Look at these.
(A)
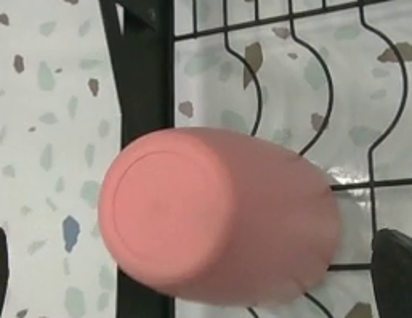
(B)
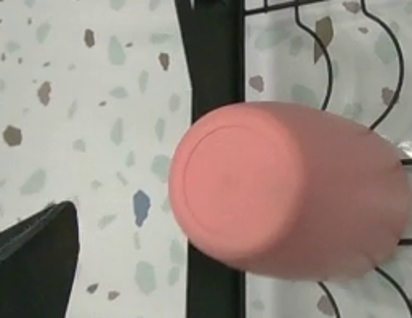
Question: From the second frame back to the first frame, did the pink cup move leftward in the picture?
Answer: Yes.

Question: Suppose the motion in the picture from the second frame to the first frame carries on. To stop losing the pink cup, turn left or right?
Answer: Left.

